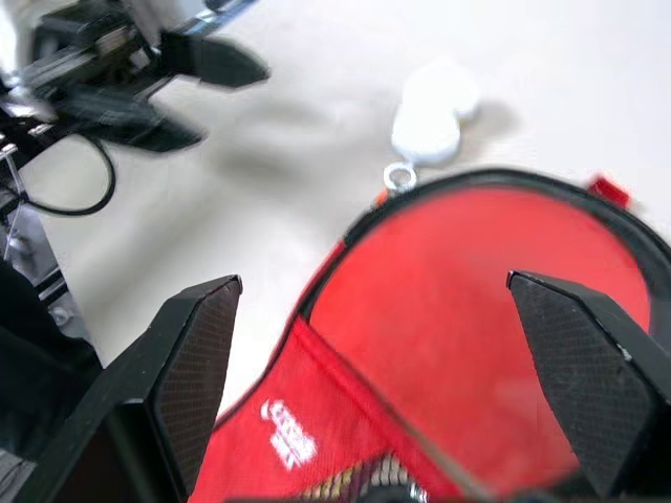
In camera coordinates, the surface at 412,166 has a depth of 27.6 cm.
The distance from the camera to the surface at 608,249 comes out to 18.2 cm.
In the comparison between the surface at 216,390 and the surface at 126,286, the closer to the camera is the surface at 216,390.
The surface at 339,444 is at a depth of 18.4 cm.
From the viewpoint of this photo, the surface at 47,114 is 18.3 cm away.
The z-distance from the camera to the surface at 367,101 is 33.3 cm.
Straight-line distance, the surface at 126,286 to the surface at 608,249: 30.6 cm.
